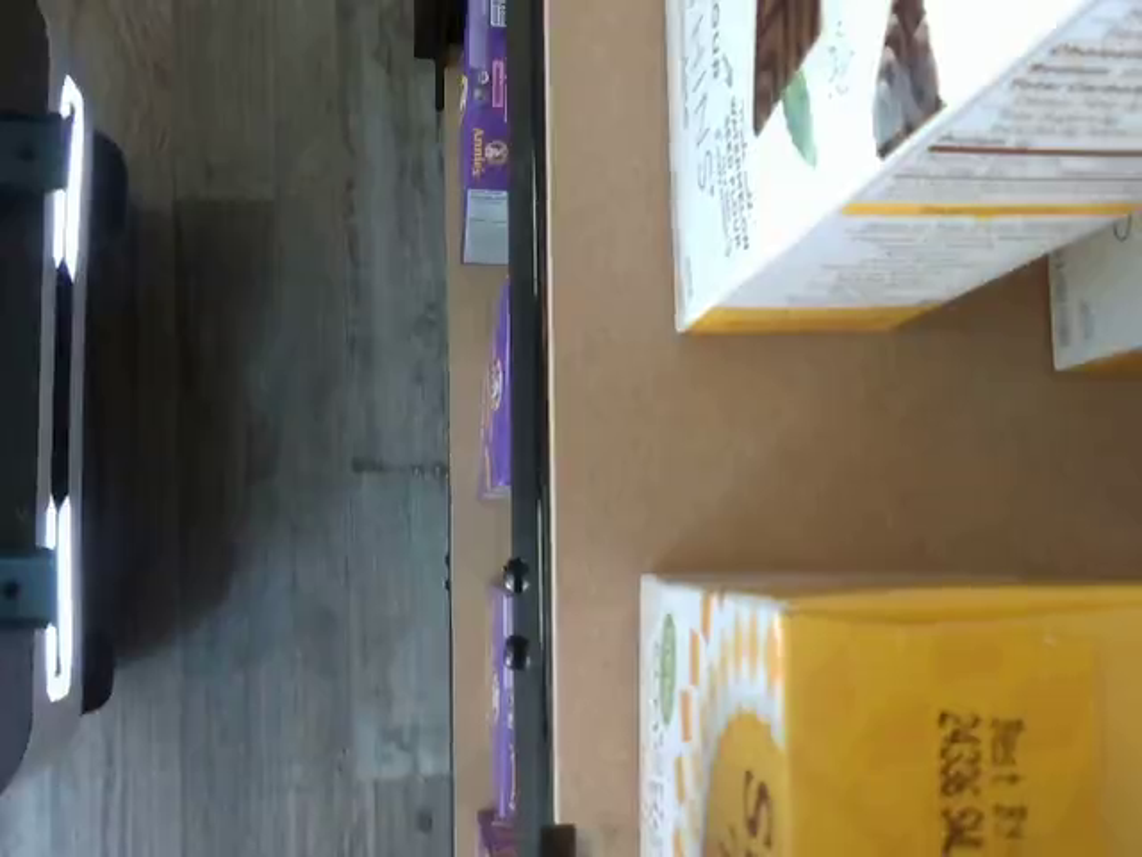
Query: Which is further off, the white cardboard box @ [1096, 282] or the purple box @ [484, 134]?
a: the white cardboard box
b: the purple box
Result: b: the purple box
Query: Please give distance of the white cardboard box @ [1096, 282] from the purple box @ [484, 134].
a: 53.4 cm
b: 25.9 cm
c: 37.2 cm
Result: a: 53.4 cm
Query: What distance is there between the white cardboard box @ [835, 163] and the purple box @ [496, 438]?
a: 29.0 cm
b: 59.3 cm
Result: b: 59.3 cm
